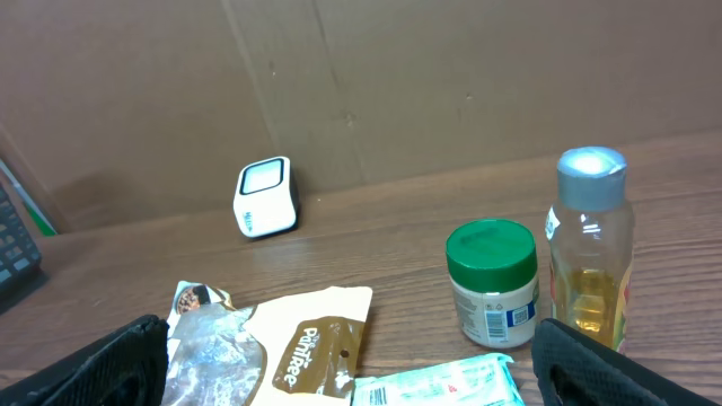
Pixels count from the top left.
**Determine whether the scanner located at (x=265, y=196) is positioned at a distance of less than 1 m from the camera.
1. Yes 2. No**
1

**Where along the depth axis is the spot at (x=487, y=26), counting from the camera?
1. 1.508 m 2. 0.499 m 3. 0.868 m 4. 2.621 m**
2

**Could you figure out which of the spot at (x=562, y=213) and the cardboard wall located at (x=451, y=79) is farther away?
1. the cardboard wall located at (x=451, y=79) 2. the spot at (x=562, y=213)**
1

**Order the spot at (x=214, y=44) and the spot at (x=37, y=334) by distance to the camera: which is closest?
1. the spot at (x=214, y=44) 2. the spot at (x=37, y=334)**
2

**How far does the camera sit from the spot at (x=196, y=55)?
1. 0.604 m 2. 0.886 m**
1

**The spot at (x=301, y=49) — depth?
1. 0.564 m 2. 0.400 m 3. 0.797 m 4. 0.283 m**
1

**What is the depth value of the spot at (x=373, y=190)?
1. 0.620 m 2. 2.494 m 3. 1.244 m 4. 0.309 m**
1

